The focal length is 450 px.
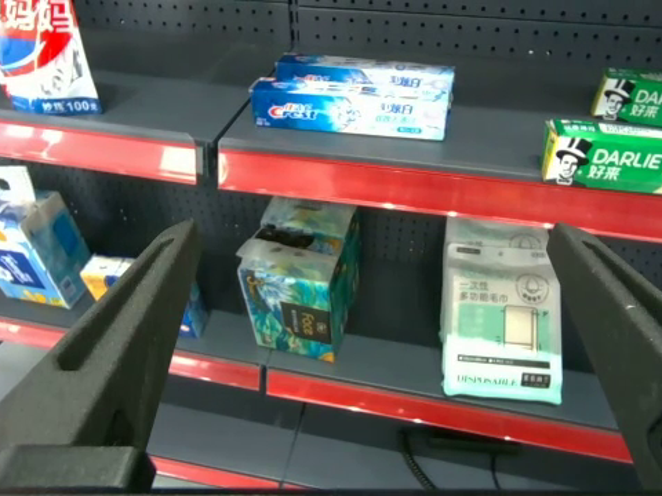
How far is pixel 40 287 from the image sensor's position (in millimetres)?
758

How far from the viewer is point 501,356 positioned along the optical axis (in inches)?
26.25

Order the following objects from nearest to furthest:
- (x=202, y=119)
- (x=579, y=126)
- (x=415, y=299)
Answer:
1. (x=579, y=126)
2. (x=202, y=119)
3. (x=415, y=299)

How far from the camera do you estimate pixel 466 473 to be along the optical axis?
36.34 inches

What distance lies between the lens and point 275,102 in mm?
464

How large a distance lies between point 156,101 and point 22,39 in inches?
5.13

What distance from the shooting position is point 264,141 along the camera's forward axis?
1.486 ft

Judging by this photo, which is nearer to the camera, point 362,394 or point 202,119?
point 202,119

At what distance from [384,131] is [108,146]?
0.28m

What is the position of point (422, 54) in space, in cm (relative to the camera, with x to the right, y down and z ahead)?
(12.8, -26.8, 62.6)

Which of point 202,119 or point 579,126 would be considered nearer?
point 579,126

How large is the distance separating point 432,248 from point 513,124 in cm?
39.6

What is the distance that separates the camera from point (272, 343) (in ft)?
2.35

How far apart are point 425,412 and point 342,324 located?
18.3 cm

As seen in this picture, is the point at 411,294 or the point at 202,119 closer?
the point at 202,119

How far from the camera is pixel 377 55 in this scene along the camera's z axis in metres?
0.63

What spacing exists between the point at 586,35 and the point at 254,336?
63.8cm

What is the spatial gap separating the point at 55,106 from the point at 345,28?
1.239ft

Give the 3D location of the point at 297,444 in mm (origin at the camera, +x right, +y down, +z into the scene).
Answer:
(-71, 421, 961)

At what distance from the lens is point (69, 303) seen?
2.539 ft

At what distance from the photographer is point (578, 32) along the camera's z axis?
0.57m

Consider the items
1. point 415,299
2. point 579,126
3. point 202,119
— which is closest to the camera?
point 579,126

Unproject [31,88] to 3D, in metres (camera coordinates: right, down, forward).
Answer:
(-0.310, -0.165, 0.478)
